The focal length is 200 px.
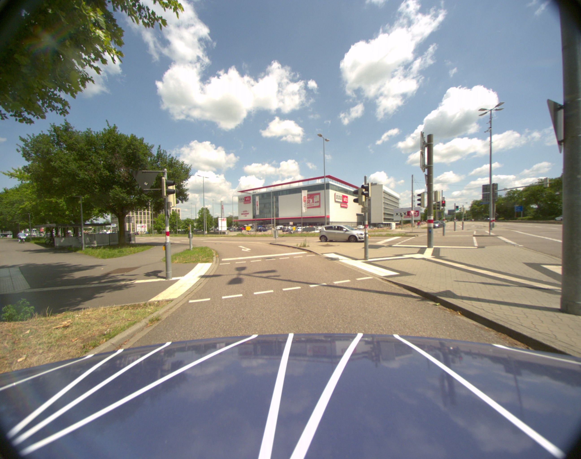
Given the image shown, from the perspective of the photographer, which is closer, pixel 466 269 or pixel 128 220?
pixel 466 269

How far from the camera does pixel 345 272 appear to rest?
7.23 metres

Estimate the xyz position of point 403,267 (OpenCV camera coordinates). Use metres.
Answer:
(4.26, 1.34, 7.80)

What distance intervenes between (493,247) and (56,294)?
63.0ft

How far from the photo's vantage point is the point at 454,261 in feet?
27.0

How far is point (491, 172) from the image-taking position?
24.0 metres

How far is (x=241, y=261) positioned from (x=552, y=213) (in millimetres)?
124223

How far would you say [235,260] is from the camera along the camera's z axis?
11.0 meters

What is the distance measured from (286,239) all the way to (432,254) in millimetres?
16461

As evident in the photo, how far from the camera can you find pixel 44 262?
12403 mm

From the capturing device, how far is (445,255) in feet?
32.1

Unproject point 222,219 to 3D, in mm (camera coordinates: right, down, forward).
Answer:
(-23623, -4331, 69500)

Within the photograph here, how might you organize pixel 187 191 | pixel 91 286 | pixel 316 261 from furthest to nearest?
pixel 187 191, pixel 316 261, pixel 91 286

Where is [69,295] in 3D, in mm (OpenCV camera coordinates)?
(-6415, 1818, 5880)

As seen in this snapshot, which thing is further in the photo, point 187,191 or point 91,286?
point 187,191

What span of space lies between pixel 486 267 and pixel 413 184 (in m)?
45.5

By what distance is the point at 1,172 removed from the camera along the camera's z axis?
29106 mm

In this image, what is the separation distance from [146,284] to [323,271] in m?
6.00

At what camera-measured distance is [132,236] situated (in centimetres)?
2385

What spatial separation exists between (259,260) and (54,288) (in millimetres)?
7225

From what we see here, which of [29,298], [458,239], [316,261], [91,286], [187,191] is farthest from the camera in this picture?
[187,191]

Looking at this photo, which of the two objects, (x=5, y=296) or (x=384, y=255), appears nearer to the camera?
(x=5, y=296)

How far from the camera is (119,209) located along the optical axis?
20.2m
